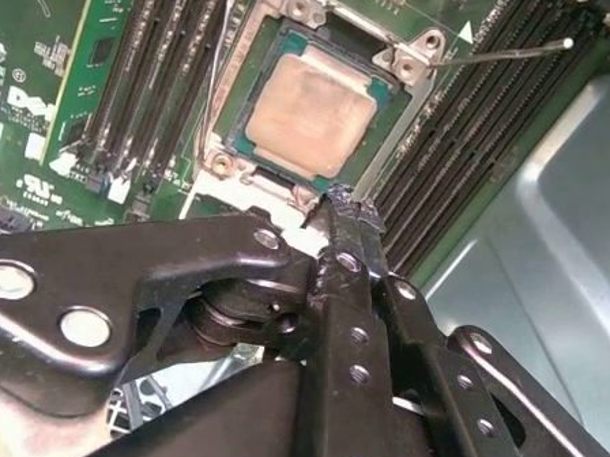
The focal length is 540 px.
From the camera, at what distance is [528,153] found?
0.231 metres

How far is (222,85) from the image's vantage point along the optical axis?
0.712 feet

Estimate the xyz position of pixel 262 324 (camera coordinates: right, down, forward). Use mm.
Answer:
(-9, 20, 111)

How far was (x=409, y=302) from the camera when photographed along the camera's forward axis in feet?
0.406

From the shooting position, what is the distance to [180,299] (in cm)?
9.5

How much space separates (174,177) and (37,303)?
0.581 feet

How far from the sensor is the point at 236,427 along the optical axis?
0.225 feet

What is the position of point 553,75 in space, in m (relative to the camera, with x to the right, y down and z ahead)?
(0.098, -0.060, 0.215)

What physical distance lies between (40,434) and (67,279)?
21 millimetres

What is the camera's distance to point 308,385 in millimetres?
78

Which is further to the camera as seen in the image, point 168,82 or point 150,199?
point 150,199

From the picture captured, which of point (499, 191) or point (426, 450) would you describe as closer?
point (426, 450)

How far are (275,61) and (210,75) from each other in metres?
0.027

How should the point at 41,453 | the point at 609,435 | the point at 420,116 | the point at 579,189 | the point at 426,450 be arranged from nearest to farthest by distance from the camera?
1. the point at 41,453
2. the point at 426,450
3. the point at 609,435
4. the point at 579,189
5. the point at 420,116

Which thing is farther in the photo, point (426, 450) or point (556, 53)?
point (556, 53)

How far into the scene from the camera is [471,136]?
22.7cm

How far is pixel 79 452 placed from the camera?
0.062m

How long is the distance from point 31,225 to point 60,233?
0.194 meters

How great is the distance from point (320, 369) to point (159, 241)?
0.036 m

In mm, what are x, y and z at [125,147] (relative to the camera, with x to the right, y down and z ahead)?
(-75, -34, 228)

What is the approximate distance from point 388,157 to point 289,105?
0.049 m

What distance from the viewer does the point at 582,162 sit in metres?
0.207

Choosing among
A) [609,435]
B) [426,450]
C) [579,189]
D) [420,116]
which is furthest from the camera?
[420,116]
